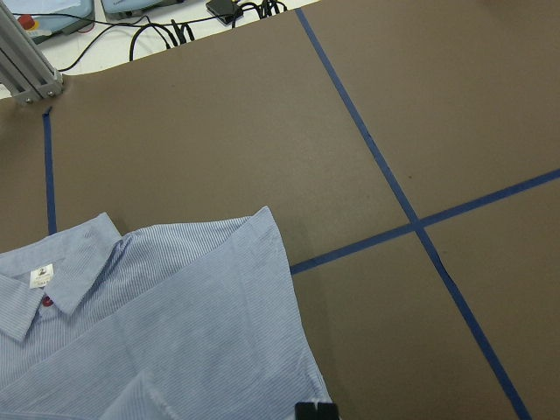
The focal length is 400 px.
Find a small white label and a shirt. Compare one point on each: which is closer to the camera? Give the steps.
Small white label: at (41, 276), depth ≈ 45.4 cm
Shirt: at (208, 345), depth ≈ 39.7 cm
Compare the depths: 39.7 < 45.4
Closer to the camera: shirt
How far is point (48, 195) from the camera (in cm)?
51.0
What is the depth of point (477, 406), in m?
0.35
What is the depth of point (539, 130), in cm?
47.4
